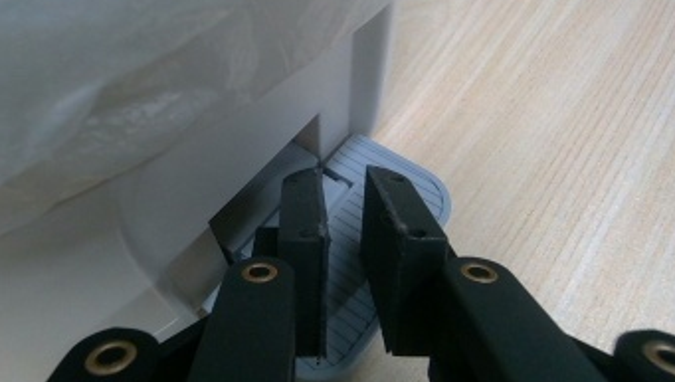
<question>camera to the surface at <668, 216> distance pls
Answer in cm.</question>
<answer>12.9 centimetres</answer>
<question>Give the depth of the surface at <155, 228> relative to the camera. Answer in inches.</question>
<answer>2.6 inches</answer>
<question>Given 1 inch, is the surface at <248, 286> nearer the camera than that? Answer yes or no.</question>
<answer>no</answer>
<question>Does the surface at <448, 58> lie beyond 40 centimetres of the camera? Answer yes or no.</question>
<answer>no</answer>
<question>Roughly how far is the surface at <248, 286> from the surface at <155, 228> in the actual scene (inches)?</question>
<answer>0.7 inches</answer>
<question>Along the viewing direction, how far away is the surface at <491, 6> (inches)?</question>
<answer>7.5 inches</answer>
